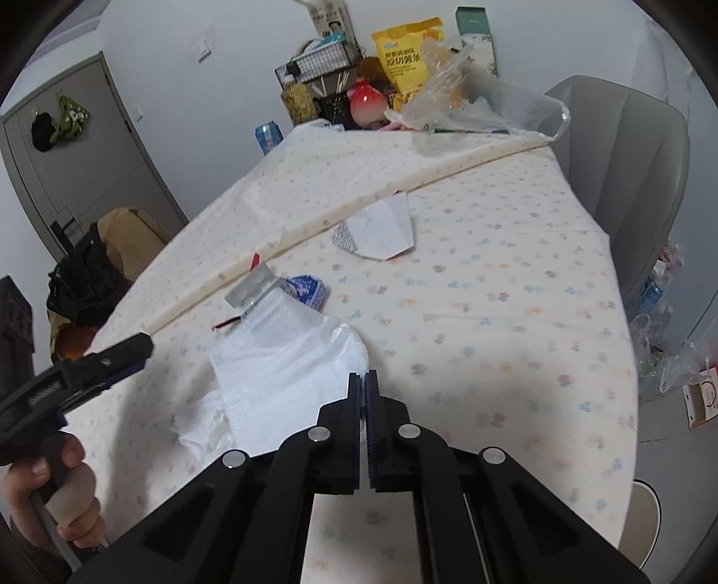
1. I'm trying to tell which is farther from the camera, the crumpled tissue near <202, 422> or the spot at pixel <178, 149>.
The spot at pixel <178, 149>
2. For this image, is the camera closer to the flowered tablecloth near <493, 292> or not, when compared with the spot at pixel <481, 409>?
No
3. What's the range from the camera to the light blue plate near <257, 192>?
I don't see a light blue plate.
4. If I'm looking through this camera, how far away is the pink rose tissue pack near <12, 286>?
This photo doesn't show any pink rose tissue pack.
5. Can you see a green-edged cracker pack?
No
